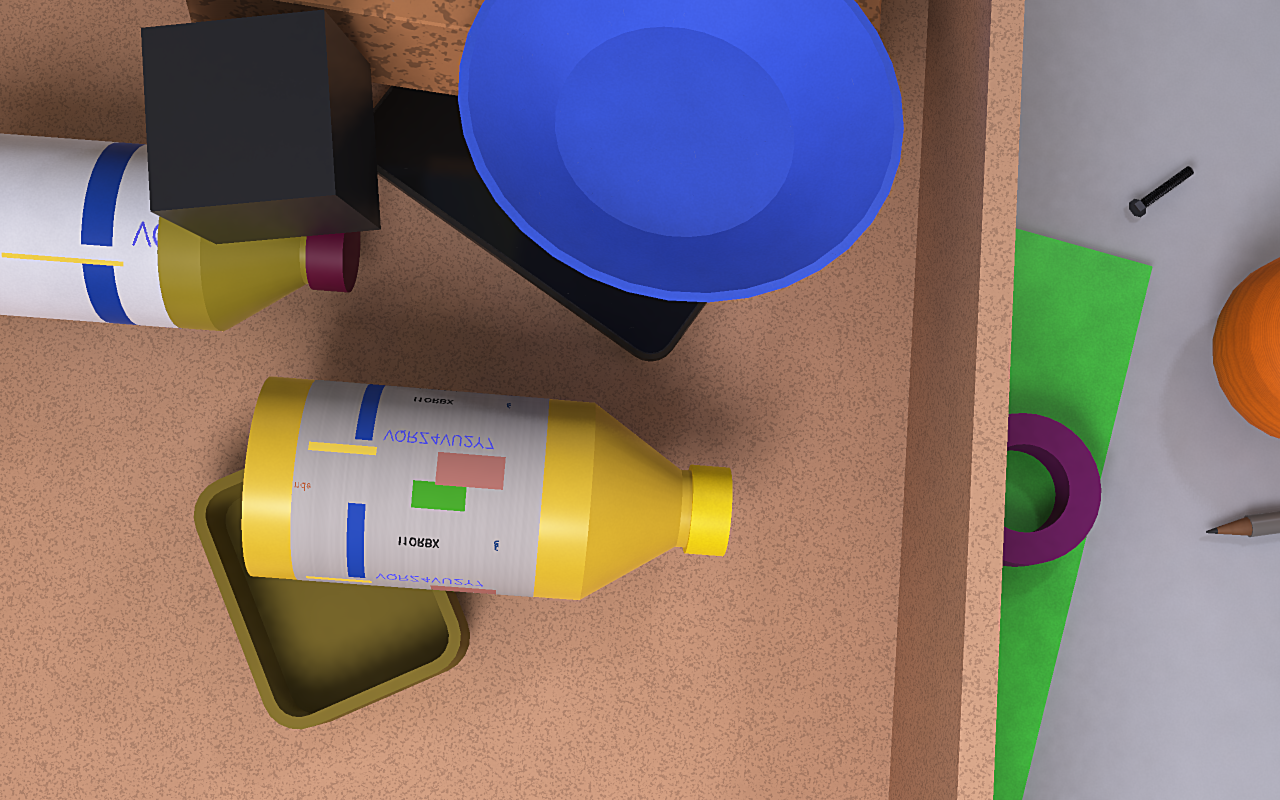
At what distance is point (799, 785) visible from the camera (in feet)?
1.78

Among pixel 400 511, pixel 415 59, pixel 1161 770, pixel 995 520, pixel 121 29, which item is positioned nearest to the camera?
pixel 995 520

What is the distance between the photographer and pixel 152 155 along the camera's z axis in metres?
0.46

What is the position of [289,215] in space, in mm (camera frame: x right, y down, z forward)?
(-111, -58, 476)

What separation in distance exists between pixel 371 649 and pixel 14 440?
15.6 centimetres

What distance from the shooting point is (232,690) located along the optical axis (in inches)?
21.62

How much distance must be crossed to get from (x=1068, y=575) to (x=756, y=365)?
139 mm

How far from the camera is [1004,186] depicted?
0.46 m

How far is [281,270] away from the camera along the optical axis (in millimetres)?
528

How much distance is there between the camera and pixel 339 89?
468mm

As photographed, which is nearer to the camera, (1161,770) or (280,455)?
(280,455)

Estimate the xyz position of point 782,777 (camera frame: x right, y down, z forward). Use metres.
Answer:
(0.051, 0.136, 0.544)

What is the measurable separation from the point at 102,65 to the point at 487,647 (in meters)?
0.27

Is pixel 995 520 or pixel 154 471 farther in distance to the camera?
pixel 154 471

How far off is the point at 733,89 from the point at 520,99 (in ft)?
0.23

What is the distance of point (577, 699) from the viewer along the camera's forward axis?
1.799 feet

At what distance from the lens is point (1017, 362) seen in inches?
22.46

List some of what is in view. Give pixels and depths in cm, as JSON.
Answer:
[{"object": "bottle", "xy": [131, 254], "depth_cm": 51.1}]
